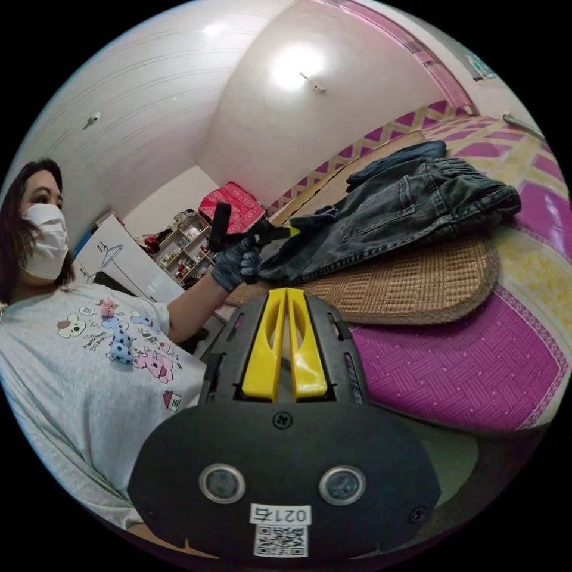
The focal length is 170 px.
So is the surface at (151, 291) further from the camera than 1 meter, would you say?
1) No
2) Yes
2
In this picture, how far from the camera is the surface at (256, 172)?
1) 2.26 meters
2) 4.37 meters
1
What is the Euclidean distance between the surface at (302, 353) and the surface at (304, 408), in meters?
0.03 meters
